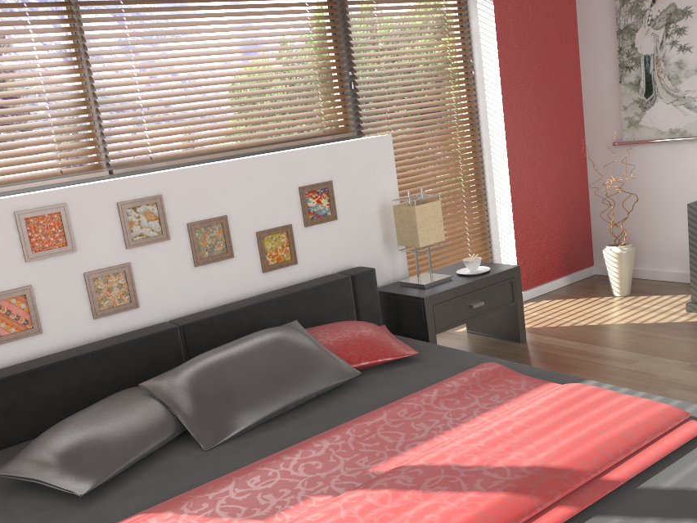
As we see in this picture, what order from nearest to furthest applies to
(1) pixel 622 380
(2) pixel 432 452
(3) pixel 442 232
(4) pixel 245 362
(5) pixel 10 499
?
(2) pixel 432 452
(5) pixel 10 499
(4) pixel 245 362
(1) pixel 622 380
(3) pixel 442 232

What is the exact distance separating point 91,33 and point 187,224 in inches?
38.1

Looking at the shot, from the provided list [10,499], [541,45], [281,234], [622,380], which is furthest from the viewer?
[541,45]

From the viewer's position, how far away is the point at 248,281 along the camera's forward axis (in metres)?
3.43

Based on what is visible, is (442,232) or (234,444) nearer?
(234,444)

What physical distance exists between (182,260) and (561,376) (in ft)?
5.50

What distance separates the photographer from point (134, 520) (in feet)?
6.26

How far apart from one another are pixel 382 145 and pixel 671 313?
1.88m

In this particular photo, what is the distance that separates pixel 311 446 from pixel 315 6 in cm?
254

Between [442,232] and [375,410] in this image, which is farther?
[442,232]

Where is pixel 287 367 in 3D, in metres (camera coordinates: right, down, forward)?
(-0.22, 0.39, 2.66)

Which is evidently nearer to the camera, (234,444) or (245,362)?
(234,444)

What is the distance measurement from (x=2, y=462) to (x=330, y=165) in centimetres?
201

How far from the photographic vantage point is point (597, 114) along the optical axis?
494 cm

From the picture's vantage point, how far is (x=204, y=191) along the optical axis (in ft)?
10.7

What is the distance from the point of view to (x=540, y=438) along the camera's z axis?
2.04 metres

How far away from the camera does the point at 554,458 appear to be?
1.91m

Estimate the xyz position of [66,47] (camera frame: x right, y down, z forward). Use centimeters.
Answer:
(-122, -92, 312)

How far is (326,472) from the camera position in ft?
6.72

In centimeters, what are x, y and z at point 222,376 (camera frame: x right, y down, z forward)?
(-45, 41, 255)

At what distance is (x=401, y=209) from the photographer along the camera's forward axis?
3.72m

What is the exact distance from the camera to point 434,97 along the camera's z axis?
443cm

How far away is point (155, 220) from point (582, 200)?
3149mm
